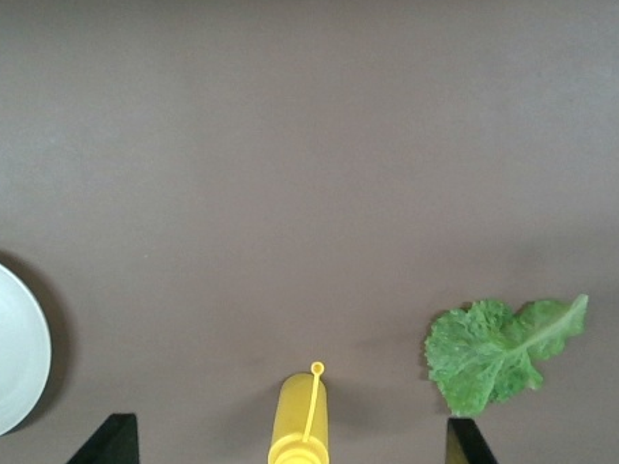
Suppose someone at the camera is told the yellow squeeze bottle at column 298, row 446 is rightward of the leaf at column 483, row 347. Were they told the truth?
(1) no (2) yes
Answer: (1)
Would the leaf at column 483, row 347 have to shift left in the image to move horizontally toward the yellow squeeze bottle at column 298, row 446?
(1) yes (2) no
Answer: (1)
